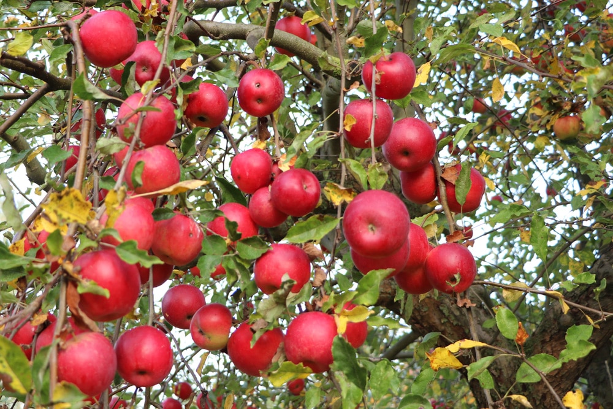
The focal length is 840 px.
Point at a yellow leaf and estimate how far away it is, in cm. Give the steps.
Pixel: (176, 188)
Edges: (132, 197), (208, 181)
Apparent span = sqrt((208 - 132)^2 + (197 - 181)^2) = 78 px
True span ≈ 8.2 cm
Distance = focal length * true span / apparent span = 840 * 8.2 / 78 = 88.3 cm
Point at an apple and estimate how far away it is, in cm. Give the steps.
Pixel: (109, 281)
Edges: (97, 250), (118, 317)
Apparent span = sqrt((118 - 97)^2 + (317 - 250)^2) = 70 px
True span ≈ 7.2 cm
Distance = focal length * true span / apparent span = 840 * 7.2 / 70 = 86.4 cm
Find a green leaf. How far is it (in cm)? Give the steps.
Pixel: (311, 229)
Edges: (285, 238), (338, 219)
Apparent span = sqrt((338 - 285)^2 + (238 - 219)^2) = 56 px
True span ≈ 6.4 cm
Distance = focal length * true span / apparent span = 840 * 6.4 / 56 = 96.0 cm
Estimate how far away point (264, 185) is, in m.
1.079
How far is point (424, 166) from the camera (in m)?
1.204
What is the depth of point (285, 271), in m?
0.976
